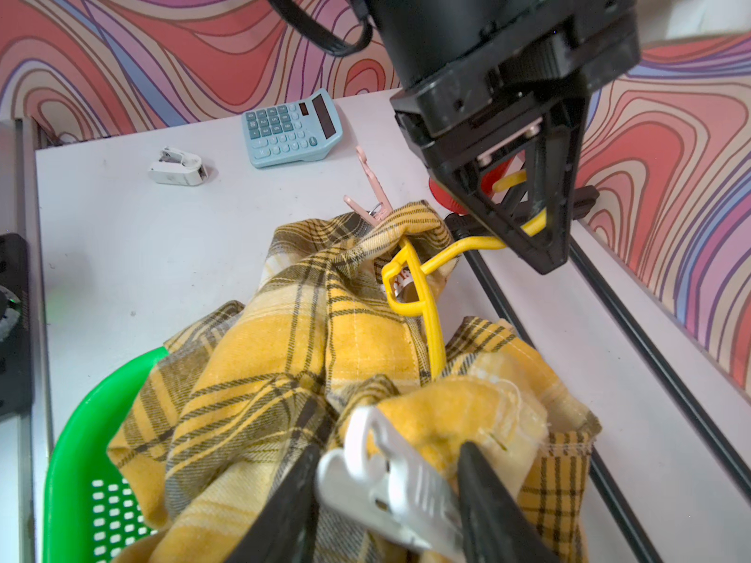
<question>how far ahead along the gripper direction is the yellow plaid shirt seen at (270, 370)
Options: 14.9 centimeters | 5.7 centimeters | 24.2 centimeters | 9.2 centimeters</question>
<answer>5.7 centimeters</answer>
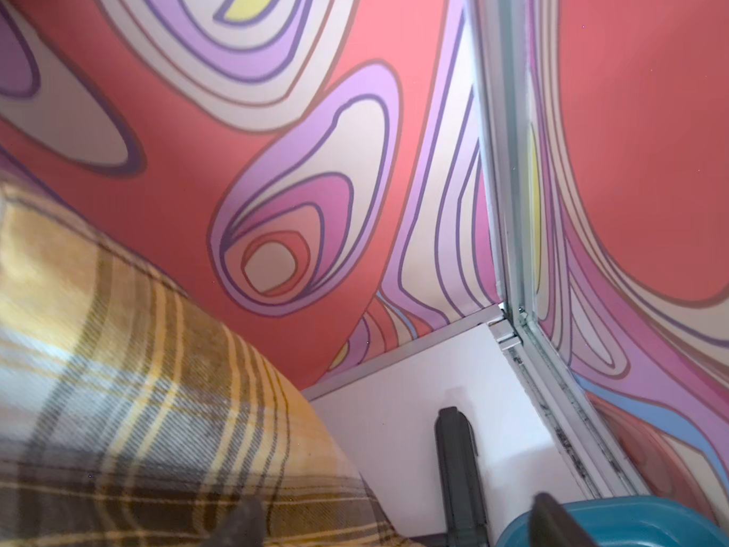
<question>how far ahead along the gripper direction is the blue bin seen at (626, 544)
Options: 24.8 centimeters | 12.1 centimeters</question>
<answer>12.1 centimeters</answer>
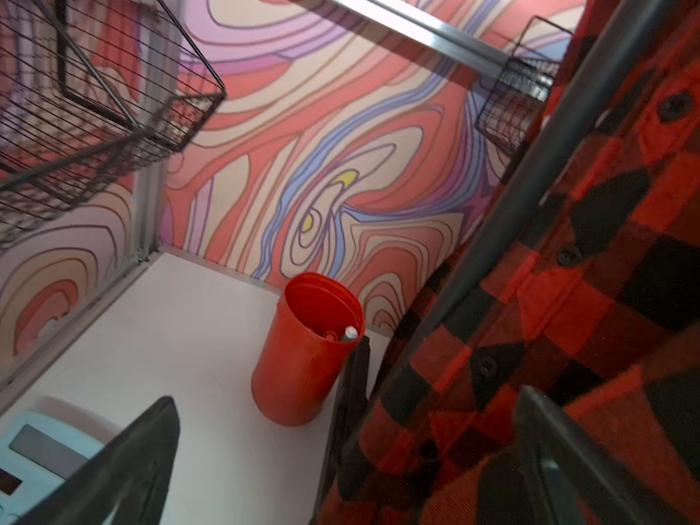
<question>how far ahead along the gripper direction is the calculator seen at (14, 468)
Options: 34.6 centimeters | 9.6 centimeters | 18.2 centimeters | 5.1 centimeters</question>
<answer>9.6 centimeters</answer>
